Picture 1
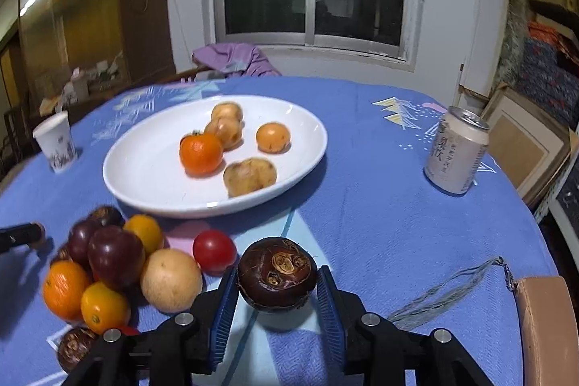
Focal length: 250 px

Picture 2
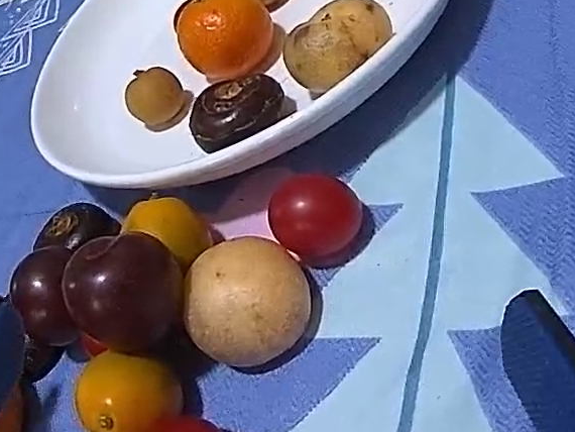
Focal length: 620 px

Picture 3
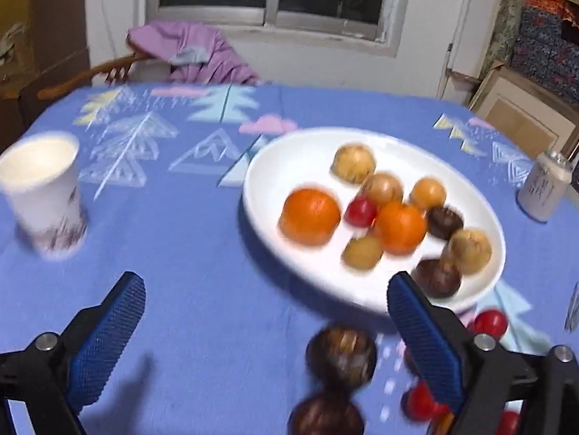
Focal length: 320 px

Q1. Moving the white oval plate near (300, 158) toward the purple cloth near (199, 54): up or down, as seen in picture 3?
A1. up

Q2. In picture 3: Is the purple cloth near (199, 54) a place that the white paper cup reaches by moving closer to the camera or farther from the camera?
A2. farther

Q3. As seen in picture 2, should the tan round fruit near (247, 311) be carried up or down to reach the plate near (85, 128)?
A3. up

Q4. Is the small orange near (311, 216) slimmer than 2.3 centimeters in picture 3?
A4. no

